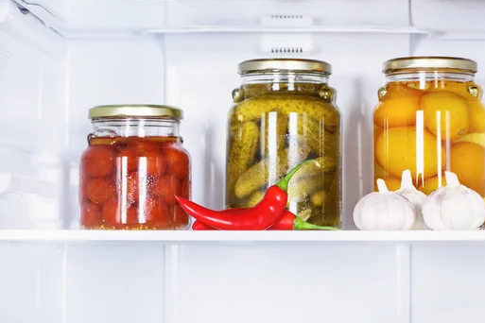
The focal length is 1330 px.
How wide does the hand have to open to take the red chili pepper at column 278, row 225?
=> Probably around 0.017 metres.
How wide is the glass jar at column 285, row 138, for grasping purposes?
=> Maybe 0.098 metres.
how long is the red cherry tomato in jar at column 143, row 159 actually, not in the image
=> around 0.042 metres
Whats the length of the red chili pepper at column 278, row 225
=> Best guess, 0.121 metres.
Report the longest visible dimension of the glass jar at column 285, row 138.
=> 0.139 metres, roughly.
